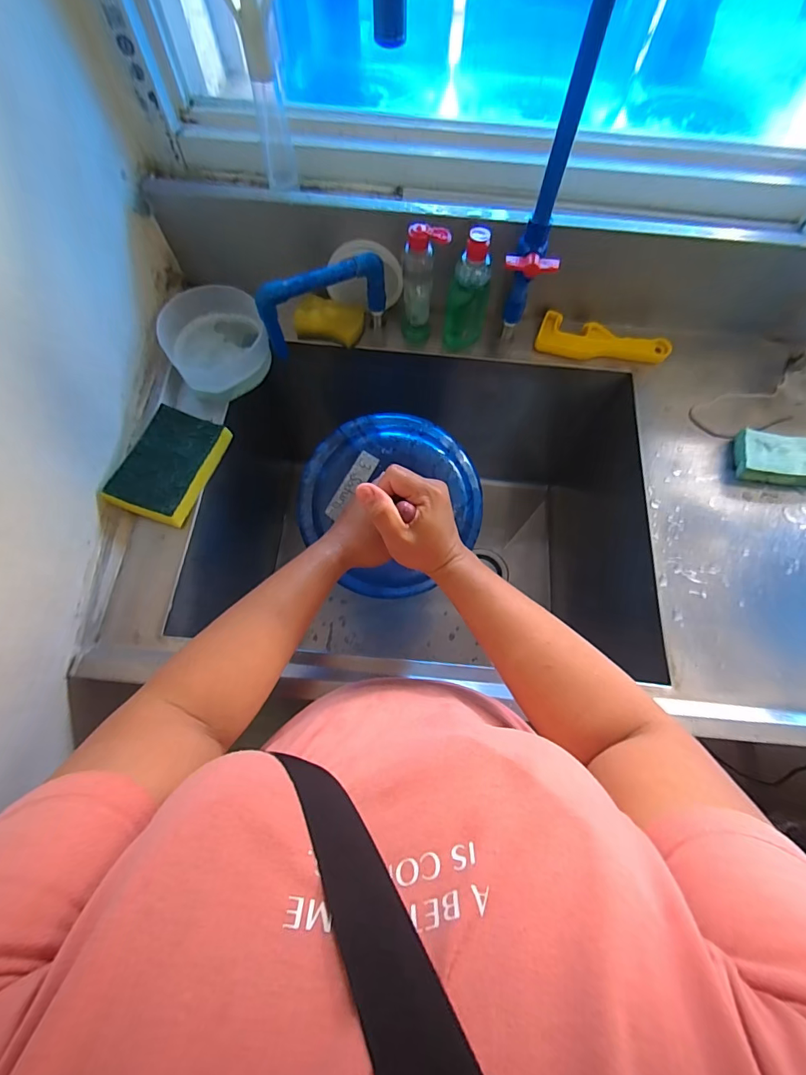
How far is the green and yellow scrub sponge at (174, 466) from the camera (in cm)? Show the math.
Edges: (194, 416), (136, 515)
Physical size ≈ 14.9 cm
Apparent size = √((194 − 136)² + (515 − 416)²) = 115 px
Focal length ≈ 430 px
Depth = focal length × physical size ÷ apparent size = 430 × 14.9 ÷ 115 = 55.7 cm
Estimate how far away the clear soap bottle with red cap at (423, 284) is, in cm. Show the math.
Edges: (433, 225), (406, 342)
Physical size ≈ 17.2 cm
Apparent size = √((433 − 406)² + (342 − 225)²) = 120 px
Depth = focal length × physical size ÷ apparent size = 430 × 17.2 ÷ 120 = 61.6 cm
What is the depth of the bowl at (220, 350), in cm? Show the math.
Edges: (213, 284), (213, 399)
Physical size ≈ 16.6 cm
Apparent size = 399 − 284 = 115 px
Depth = focal length × physical size ÷ apparent size = 430 × 16.6 ÷ 115 = 62.1 cm
